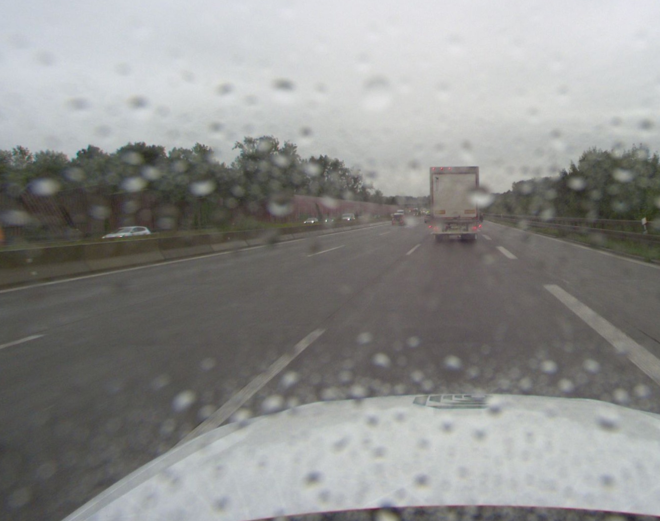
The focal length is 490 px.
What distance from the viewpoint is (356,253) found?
756 inches

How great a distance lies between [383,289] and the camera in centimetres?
981

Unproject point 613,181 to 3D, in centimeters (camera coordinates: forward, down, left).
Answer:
(3385, -590, -2186)

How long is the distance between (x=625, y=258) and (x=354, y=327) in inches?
443

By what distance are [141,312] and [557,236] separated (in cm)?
2379

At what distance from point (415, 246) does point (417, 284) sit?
11.8 m

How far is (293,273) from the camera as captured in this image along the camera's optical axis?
1331 cm

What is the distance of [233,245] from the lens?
2446 centimetres

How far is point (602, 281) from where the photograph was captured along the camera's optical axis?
9478 millimetres

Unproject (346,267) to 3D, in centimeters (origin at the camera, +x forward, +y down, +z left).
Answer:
(1438, 19, -53)

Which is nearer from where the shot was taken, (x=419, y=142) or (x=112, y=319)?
(x=112, y=319)

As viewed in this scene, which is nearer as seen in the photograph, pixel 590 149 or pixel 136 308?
pixel 136 308

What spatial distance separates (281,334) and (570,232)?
81.1 ft

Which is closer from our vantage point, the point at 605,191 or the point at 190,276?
the point at 190,276

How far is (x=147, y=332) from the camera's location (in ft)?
24.0

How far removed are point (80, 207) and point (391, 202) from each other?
108 ft

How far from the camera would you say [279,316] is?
7.87 meters

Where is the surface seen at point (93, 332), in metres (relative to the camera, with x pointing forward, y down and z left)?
(7.49, 0.89, 2.97)

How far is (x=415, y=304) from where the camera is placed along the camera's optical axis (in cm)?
828

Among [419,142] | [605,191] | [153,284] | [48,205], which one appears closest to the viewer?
[153,284]

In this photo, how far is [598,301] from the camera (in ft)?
24.5

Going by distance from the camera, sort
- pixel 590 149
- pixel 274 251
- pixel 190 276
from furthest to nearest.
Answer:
1. pixel 590 149
2. pixel 274 251
3. pixel 190 276

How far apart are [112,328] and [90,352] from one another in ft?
4.25
